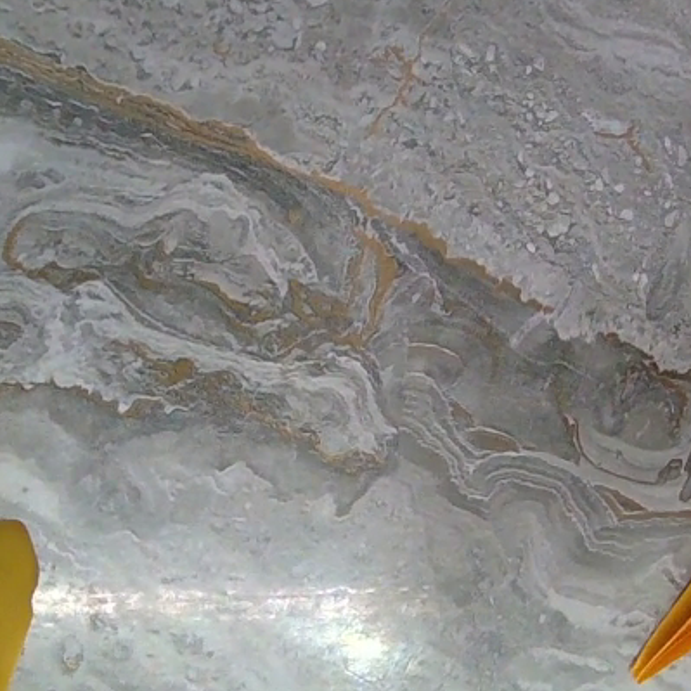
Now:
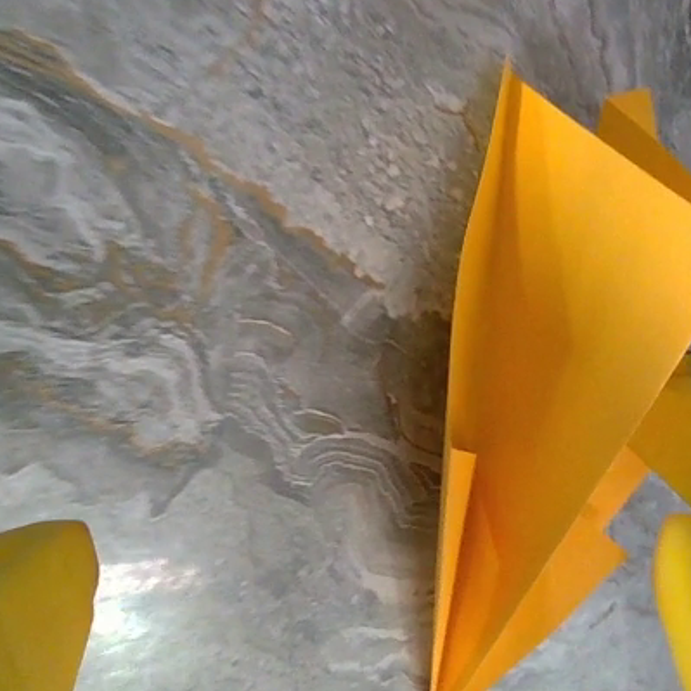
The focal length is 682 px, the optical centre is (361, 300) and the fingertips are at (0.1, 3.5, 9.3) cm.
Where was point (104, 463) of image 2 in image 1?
[295, 466]
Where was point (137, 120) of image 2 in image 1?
[309, 178]
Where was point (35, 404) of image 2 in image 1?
[239, 413]
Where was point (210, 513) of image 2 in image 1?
[390, 518]
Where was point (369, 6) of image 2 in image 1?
[515, 50]
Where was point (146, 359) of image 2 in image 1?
[326, 378]
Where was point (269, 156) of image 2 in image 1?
[427, 197]
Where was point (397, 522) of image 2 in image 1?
[585, 544]
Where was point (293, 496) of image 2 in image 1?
[470, 508]
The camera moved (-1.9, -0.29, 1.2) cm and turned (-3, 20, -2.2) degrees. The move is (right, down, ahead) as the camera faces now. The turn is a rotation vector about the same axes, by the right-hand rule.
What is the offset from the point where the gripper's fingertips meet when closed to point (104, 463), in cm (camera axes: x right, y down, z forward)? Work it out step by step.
In image 1: (295, 466)
Lens distortion: small
Without the rotation = (295, 466) rotated by (3, -20, 2.2) degrees = (31, 436)
Disparity in x = 31 - 104 = -73 px
Pixels from centre = 31 - 361 = -330 px
Depth = (focal length · move right - pixels from centre · move ahead) / disparity = (682 · (-1.9) - (-330) · 1.2) / (-73) = (-1295.8 - (-396)) / (-73) = -899.8 / (-73) = 12.3 cm
Right of the camera = (x - centre x) · depth / focal length = (104 - 361) · 12.3 / 682 = -4.6 cm
Down from the camera = (y - centre y) · depth / focal length = (463 - 300) · 12.3 / 682 = 2.9 cm
From the fingertips = (right, down, depth) - fingertips = (-4.6, 2.9, 12.3) - (0.1, 3.5, 9.3) = (-4.7, -0.6, 3.0) cm
Would the fingertips close on that exact spot? no
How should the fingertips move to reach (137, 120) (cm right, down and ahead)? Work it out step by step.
In image 1: (309, 178)
Lens distortion: small
Without the rotation = (309, 178) rotated by (3, -20, 2.2) degrees = (56, 120)
Disparity in x = 56 - 137 = -81 px
Pixels from centre = 56 - 361 = -305 px
Depth = (focal length · move right - pixels from centre · move ahead) / disparity = (682 · (-1.9) - (-305) · 1.2) / (-81) = (-1295.8 - (-366)) / (-81) = -929.8 / (-81) = 11.5 cm
Right of the camera = (x - centre x) · depth / focal length = (137 - 361) · 11.5 / 682 = -3.8 cm
Down from the camera = (y - centre y) · depth / focal length = (120 - 300) · 11.5 / 682 = -3.0 cm
From the fingertips = (right, down, depth) - fingertips = (-3.8, -3.0, 11.5) - (0.1, 3.5, 9.3) = (-3.9, -6.5, 2.2) cm
Would the fingertips close on that exact spot? no
